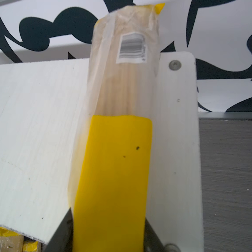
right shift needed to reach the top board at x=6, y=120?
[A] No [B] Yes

A

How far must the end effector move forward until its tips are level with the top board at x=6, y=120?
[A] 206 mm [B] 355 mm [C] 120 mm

C

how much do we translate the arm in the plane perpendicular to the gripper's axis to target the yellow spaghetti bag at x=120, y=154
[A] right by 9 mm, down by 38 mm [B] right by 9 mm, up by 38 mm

B

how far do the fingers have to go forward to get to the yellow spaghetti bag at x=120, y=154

6 mm

